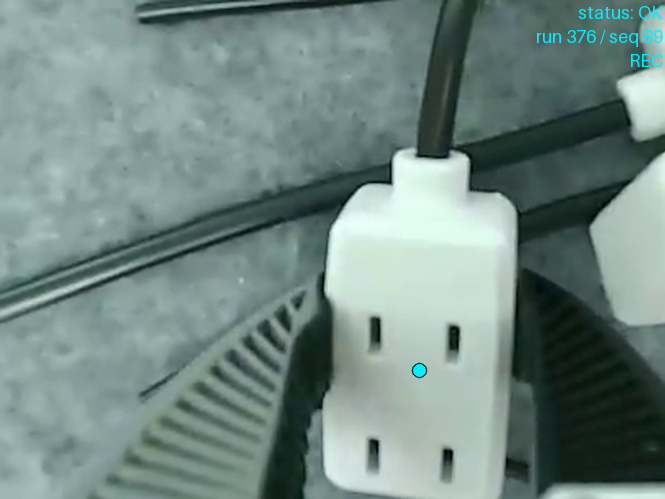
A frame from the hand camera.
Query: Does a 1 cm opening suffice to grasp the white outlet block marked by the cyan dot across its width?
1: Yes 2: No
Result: 2
